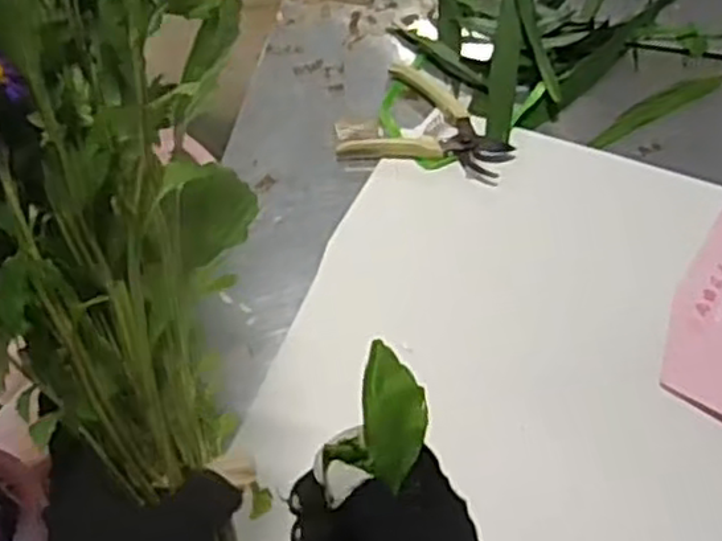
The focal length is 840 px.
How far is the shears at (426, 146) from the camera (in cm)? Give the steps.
Edge pixels: (389, 68), (512, 160)
Physical span parallel to the image plane ≈ 15.2 cm
Apparent span = √((512 - 389)² + (160 - 68)²) = 154 px
Distance = focal length × physical span / apparent span = 840 × 15.2 / 154 = 82.9 cm
